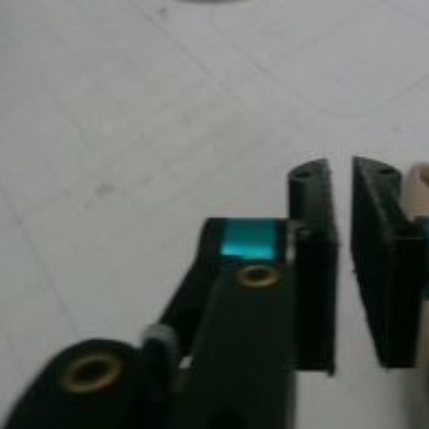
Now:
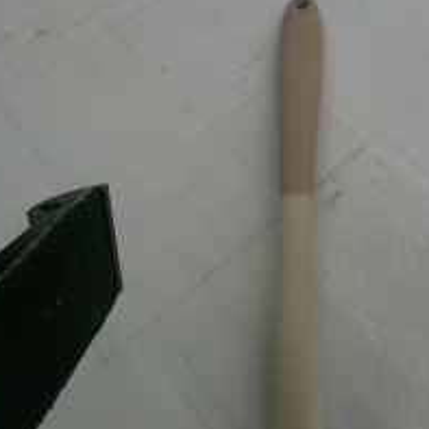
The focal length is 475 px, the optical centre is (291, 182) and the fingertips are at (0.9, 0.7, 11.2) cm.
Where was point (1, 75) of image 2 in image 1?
[53, 249]
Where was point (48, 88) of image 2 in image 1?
[112, 271]
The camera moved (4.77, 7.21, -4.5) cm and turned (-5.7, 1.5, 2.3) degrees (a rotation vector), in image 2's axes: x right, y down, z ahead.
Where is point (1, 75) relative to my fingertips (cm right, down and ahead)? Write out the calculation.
Same point in image 1: (53, 249)
Lens distortion: small
With the camera's turn undone = (53, 249) rotated by (5.7, -1.5, -2.3) degrees = (42, 212)
Parallax in y = 212 - 75 = 137 px
Pixels from centre = 212 - 182 = 30 px
Depth = (focal length * move down - pixels from centre * move ahead) / parallax = (475 * 7.21 - 30 * (-4.5)) / 137 = (3424.75 - (-135)) / 137 = 3559.75 / 137 = 26.0 cm
Right of the camera = (x - centre x) * depth / focal length = (1 - 291) * 26.0 / 475 = -15.9 cm
Down from the camera = (y - centre y) * depth / focal length = (75 - 182) * 26.0 / 475 = -5.9 cm
From the fingertips = (right, down, depth) - fingertips = (-15.9, -5.9, 26.0) - (0.9, 0.7, 11.2) = (-16.8, -6.6, 14.8) cm
Would the fingertips close on that exact spot? no
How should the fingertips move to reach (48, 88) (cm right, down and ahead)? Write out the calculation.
Same point in image 1: (112, 271)
Lens distortion: small
With the camera's turn undone = (112, 271) rotated by (5.7, -1.5, -2.3) degrees = (103, 231)
Parallax in y = 231 - 88 = 143 px
Pixels from centre = 231 - 182 = 49 px
Depth = (focal length * move down - pixels from centre * move ahead) / parallax = (475 * 7.21 - 49 * (-4.5)) / 143 = (3424.75 - (-220.5)) / 143 = 3645.25 / 143 = 25.5 cm
Right of the camera = (x - centre x) * depth / focal length = (48 - 291) * 25.5 / 475 = -13.0 cm
Down from the camera = (y - centre y) * depth / focal length = (88 - 182) * 25.5 / 475 = -5.0 cm
From the fingertips = (right, down, depth) - fingertips = (-13.0, -5.0, 25.5) - (0.9, 0.7, 11.2) = (-13.9, -5.7, 14.3) cm
Would the fingertips close on that exact spot? no
